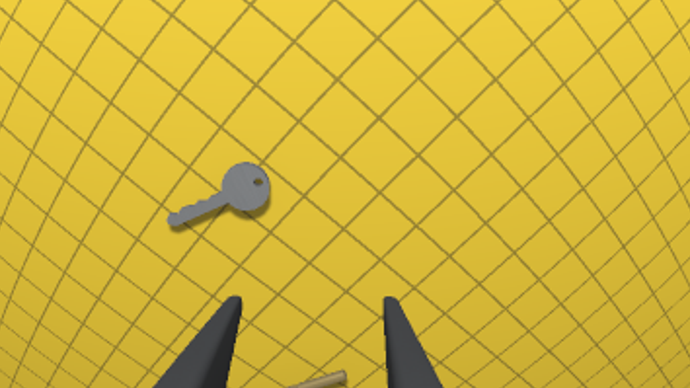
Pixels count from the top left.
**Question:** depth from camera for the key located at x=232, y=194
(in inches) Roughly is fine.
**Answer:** 8in.

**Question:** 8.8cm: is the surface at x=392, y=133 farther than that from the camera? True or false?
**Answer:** True.

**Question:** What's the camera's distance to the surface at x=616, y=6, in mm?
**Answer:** 176mm.

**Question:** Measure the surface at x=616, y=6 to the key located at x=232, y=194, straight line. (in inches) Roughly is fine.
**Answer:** 8in.

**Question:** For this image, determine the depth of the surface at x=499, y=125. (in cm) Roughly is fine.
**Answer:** 20cm.

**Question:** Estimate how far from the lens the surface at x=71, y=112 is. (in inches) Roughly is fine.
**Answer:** 7in.

